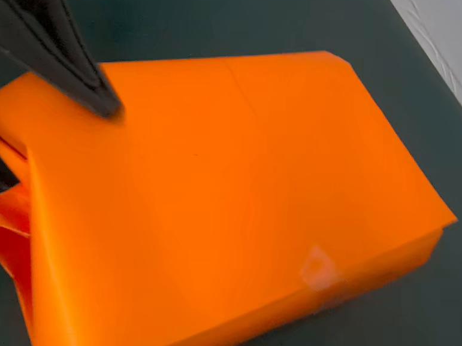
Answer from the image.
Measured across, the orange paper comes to 13.7 cm.
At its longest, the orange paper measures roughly 22.2 cm.
